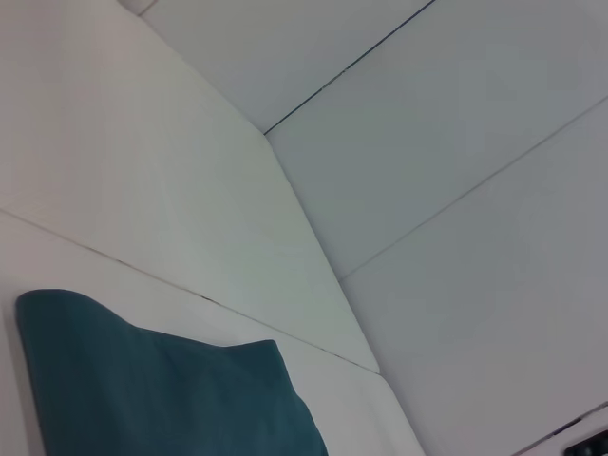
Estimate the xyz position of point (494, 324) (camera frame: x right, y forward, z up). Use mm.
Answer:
(300, 889, -141)

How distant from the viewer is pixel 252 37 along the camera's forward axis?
3.425ft

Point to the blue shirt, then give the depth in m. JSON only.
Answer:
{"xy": [153, 389], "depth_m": 0.400}

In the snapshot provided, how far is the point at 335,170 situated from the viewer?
1.124 m

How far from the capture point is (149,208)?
1.841ft

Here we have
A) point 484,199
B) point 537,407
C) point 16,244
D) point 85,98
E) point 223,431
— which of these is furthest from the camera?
point 484,199

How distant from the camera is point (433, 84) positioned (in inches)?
42.09

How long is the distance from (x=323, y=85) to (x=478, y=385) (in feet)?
2.154

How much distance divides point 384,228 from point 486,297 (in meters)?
0.219

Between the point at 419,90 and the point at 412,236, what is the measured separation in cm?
28.2

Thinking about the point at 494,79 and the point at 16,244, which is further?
the point at 494,79

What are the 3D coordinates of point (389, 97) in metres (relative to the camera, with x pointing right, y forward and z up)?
(0.176, 1.109, 0.258)

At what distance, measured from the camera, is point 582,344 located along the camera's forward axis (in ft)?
2.693

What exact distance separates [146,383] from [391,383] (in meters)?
0.613

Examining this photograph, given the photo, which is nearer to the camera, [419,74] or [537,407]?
[537,407]

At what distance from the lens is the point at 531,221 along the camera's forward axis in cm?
90.8

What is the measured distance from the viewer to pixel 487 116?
3.270 ft

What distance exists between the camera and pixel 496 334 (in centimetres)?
88.3
